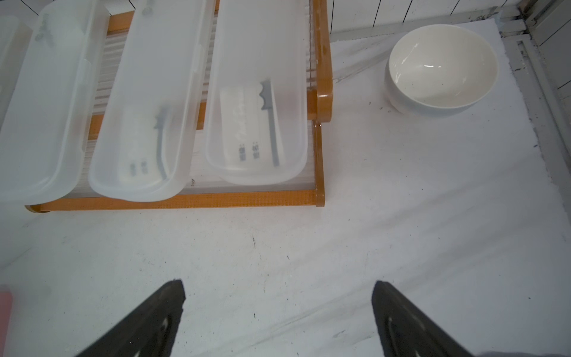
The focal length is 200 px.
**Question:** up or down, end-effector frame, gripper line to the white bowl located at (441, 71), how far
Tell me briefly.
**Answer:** About 89 millimetres up.

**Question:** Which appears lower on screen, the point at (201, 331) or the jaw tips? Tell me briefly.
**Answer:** The point at (201, 331) is lower in the shot.

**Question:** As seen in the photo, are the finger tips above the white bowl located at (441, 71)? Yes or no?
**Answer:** No.

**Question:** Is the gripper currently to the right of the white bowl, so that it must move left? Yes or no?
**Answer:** No

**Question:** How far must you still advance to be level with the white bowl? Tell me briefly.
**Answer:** Around 258 millimetres to go.

